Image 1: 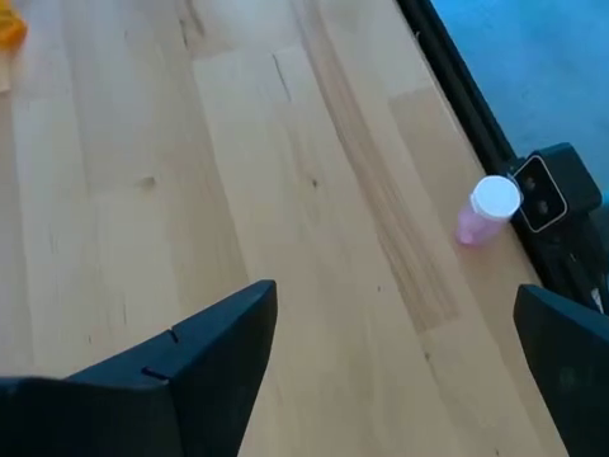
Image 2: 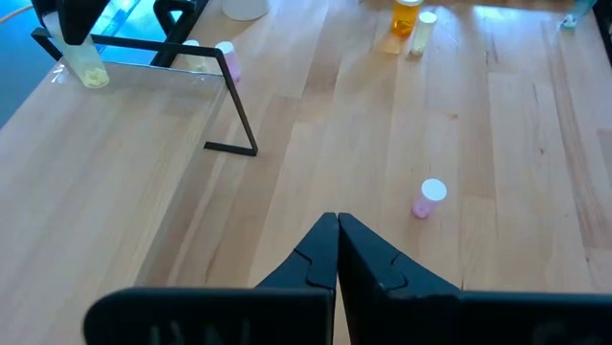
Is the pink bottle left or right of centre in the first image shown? right
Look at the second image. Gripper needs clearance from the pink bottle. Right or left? left
